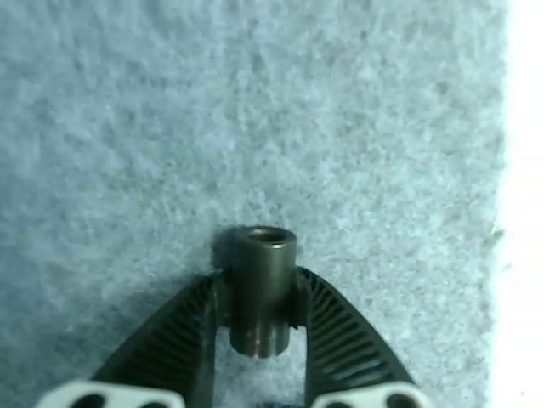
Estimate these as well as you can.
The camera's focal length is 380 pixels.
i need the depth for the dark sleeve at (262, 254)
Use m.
0.102 m.
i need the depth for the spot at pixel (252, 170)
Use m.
0.112 m.
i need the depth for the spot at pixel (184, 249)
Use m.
0.113 m.
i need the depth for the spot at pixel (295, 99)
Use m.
0.109 m.
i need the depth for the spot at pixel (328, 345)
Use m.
0.089 m.
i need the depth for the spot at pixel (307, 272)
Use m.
0.117 m.
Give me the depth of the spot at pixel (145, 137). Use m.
0.104 m.
